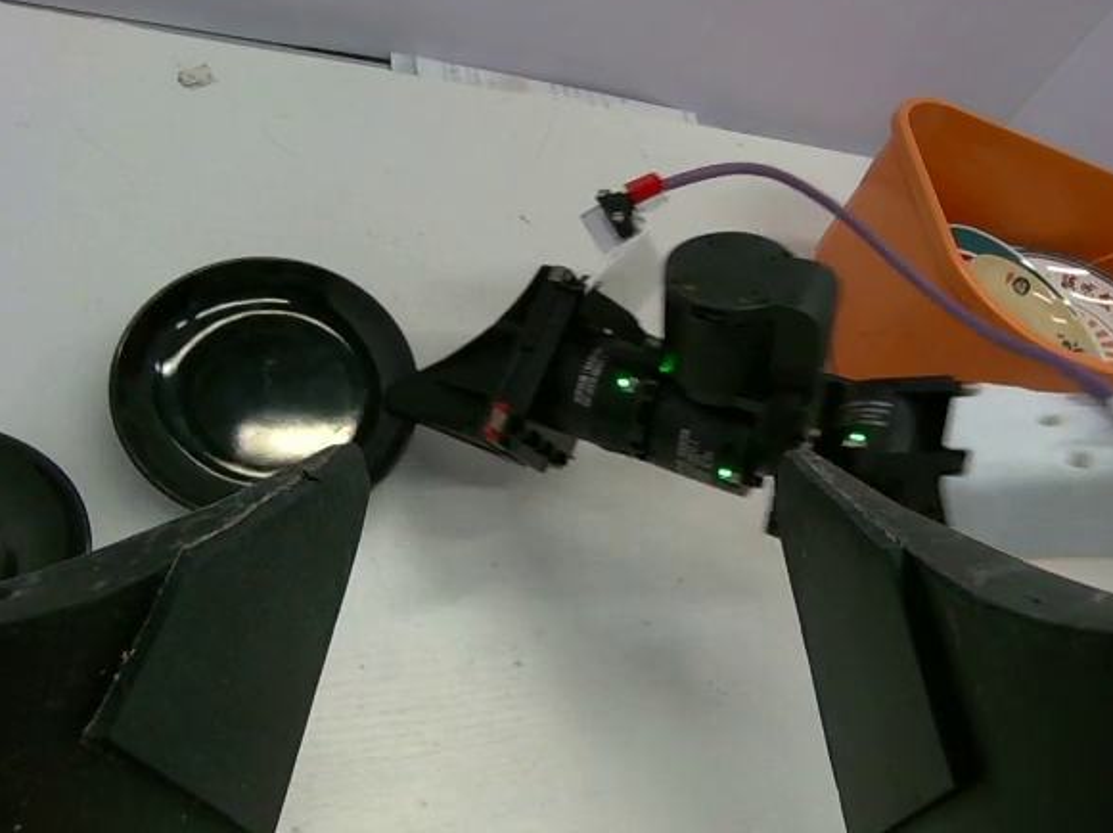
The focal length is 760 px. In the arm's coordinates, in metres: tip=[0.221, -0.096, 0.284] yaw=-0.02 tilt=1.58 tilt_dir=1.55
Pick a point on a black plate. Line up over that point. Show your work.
Black plate: at (257, 364)
Where the gripper would land: (365, 768)
Offset right in the picture ≈ -0.100 m
Offset up in the picture ≈ 0.188 m
Picture right, in the arm's axes = (cos(yaw), sin(yaw)) = (cos(-0.02), sin(-0.02)) = (1.000, -0.020)
Picture up, in the arm's axes = (-sin(yaw), cos(yaw)) = (0.020, 1.000)
Move = offset right * picture right + offset up * picture up = -0.100 * (1.000, -0.020) + 0.188 * (0.020, 1.000) = (-0.096, 0.190) m
Goal = tip + move = (0.221, -0.096) + (-0.096, 0.190) = (0.125, 0.094) m
Distance to move = sqrt((-0.096)^2 + 0.190^2) = 0.213 m
Already lined up (within 0.02 m)? 0.213 >= 0.02, so no
